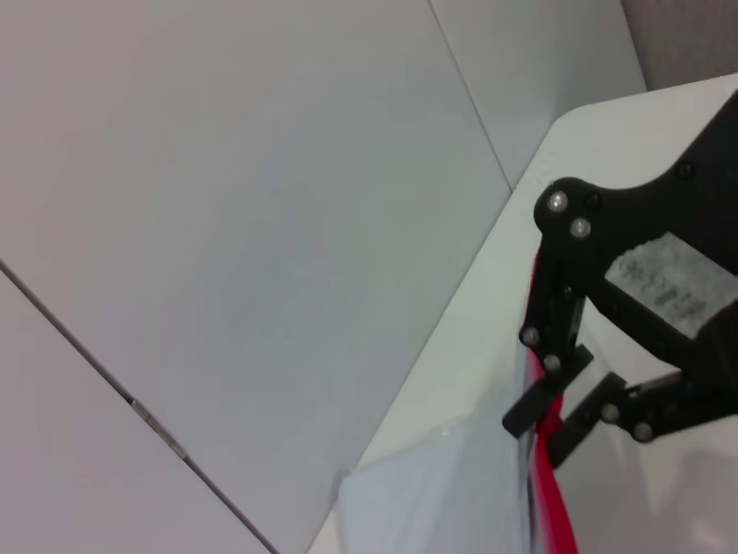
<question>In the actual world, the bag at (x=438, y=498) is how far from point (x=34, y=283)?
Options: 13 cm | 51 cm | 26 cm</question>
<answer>26 cm</answer>
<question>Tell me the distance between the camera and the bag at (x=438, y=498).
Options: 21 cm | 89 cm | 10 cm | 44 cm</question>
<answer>44 cm</answer>
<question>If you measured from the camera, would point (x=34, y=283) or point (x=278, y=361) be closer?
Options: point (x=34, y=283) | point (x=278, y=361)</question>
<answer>point (x=34, y=283)</answer>
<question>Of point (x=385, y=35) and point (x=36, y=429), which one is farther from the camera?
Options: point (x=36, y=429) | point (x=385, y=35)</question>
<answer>point (x=385, y=35)</answer>
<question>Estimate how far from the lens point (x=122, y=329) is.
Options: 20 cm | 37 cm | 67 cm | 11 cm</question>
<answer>37 cm</answer>
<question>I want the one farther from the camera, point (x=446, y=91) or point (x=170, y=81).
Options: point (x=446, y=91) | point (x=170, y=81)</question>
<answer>point (x=446, y=91)</answer>
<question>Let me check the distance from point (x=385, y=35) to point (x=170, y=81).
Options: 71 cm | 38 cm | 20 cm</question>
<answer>20 cm</answer>
